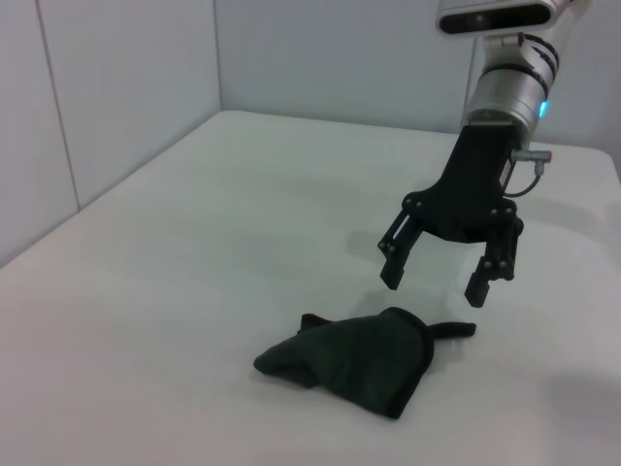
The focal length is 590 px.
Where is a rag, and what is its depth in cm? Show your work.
Pixel: (354, 359)
Opposite edges: (352, 402), (370, 315)
Apparent span = √((370 - 352)² + (402 - 315)²) = 89 px
Actual span ≈ 7.2 cm
Depth = focal length · actual span / apparent span = 590 · 7.2 / 89 = 47.7 cm
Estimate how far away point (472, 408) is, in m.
0.431
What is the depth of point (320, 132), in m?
0.903
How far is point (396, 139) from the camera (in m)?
0.887
